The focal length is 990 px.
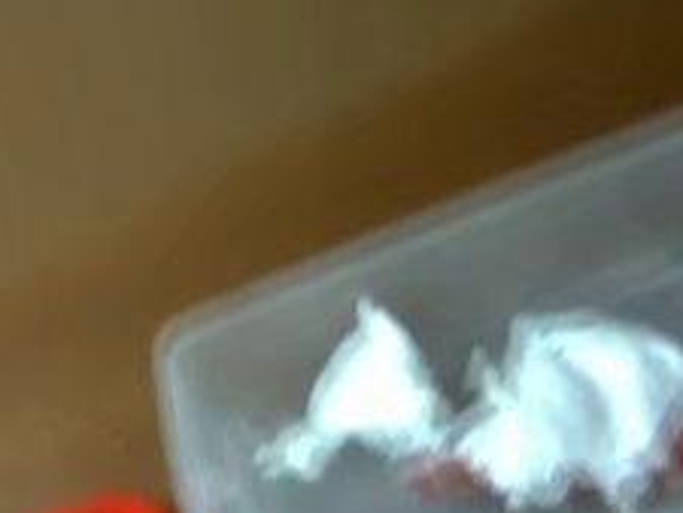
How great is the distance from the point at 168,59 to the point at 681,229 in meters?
0.328

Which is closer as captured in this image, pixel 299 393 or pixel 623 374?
pixel 623 374

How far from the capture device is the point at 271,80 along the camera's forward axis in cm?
70.5

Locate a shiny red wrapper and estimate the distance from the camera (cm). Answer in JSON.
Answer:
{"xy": [450, 478], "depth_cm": 51.9}

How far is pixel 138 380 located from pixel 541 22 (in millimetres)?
389

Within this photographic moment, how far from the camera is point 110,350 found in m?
0.657

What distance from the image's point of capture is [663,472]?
1.681 ft

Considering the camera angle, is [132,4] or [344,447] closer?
[344,447]

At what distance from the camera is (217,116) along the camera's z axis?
0.707 m

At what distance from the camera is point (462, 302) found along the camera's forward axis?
22.60 inches

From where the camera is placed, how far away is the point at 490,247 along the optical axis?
0.543 metres

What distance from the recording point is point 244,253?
0.682 metres

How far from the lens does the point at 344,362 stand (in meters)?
0.527

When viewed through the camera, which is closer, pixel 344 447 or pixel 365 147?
pixel 344 447

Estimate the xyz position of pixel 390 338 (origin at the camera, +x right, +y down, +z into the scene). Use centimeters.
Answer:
(2.2, 4.1, 51.9)

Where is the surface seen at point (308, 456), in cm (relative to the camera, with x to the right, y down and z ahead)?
(-2.0, 10.9, 55.0)

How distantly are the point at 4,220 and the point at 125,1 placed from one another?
0.193 metres

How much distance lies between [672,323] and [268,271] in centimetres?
24.0
